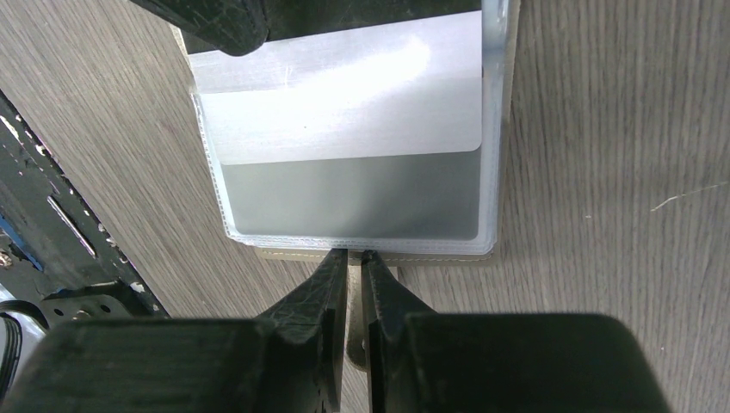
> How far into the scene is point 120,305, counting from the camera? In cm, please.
Roughly 20.8 cm from the viewpoint.
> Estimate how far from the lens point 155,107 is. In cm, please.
Roughly 14.4 cm from the viewpoint.
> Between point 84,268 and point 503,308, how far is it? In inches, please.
I'd say 8.7 in.
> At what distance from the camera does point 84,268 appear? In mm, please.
208 mm.
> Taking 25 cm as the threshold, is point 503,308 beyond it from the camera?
nope
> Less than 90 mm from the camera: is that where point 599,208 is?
nope
